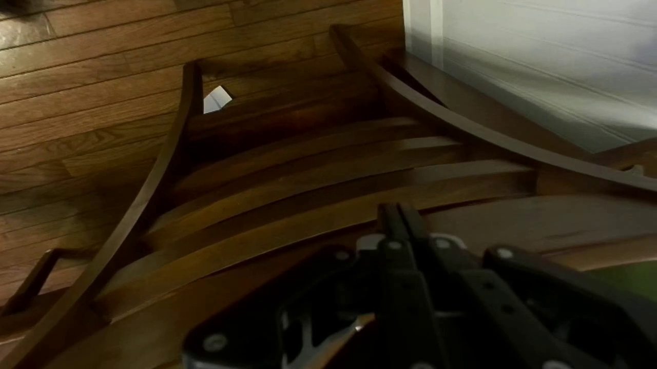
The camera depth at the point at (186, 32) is 37.3 in.
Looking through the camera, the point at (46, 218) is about 44.1 in away.
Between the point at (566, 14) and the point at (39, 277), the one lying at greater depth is the point at (39, 277).
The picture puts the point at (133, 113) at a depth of 40.2 in.
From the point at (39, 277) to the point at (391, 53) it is 46.9 in.
